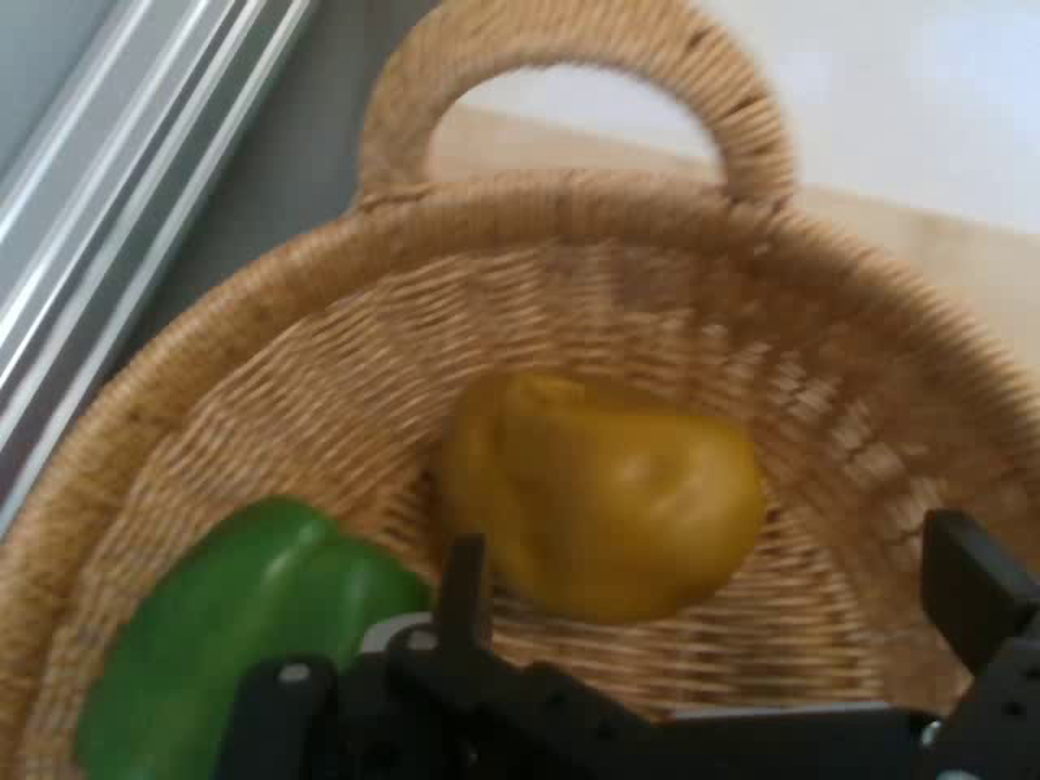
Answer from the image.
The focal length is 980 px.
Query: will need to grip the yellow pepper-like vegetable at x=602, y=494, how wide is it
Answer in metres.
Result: About 0.061 m.
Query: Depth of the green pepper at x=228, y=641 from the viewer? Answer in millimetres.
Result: About 216 mm.
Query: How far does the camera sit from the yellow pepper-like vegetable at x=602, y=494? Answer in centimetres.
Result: About 23.5 cm.
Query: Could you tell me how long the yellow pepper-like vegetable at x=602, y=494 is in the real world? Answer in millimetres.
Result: About 89 mm.
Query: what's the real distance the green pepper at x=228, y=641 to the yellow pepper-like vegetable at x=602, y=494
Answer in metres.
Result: About 0.090 m.
